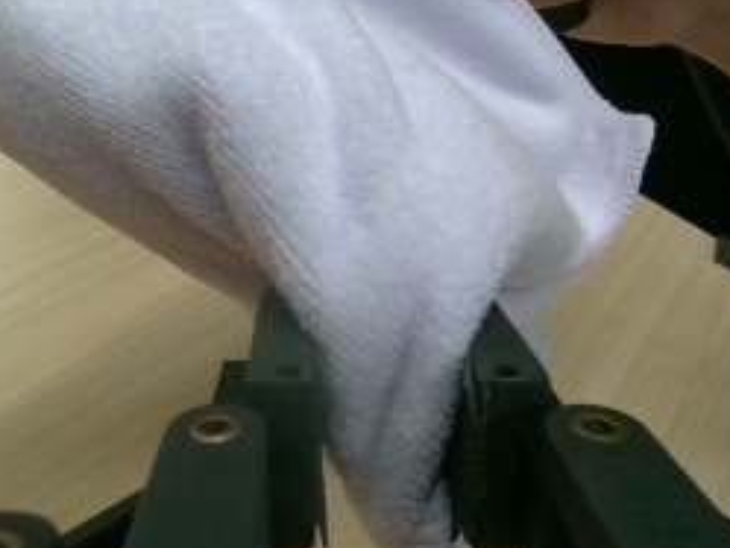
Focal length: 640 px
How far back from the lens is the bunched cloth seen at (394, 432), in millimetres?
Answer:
89 millimetres
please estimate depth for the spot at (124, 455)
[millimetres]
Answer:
267 millimetres
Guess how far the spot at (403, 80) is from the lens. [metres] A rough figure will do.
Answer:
0.10 metres
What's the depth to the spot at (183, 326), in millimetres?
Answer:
326 millimetres
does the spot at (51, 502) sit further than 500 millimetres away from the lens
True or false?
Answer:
false
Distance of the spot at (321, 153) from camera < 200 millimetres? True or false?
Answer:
true
